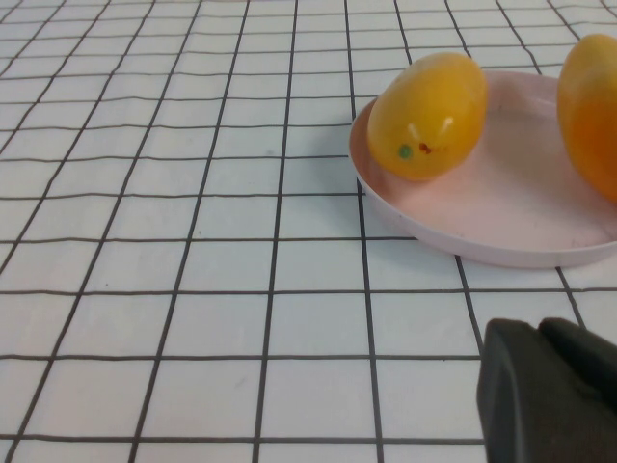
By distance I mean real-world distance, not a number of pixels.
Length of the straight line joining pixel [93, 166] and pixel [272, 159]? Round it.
~0.12 m
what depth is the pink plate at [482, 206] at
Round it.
~0.33 m
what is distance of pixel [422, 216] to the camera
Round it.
~0.33 m
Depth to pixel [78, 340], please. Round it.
~0.28 m
